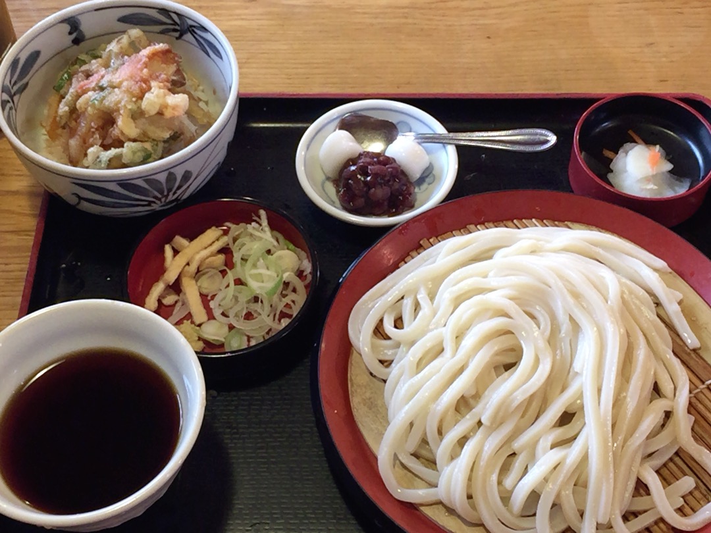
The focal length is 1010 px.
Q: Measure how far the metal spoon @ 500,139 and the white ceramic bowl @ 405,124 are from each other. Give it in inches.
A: 2.2 inches
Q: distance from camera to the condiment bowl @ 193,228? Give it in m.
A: 0.538 metres
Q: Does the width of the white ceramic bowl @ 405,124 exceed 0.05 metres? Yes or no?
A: yes
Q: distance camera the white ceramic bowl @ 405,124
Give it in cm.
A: 58.1 centimetres
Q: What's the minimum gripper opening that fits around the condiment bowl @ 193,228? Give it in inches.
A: 3.8 inches
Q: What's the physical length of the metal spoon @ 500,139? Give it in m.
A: 0.123 metres
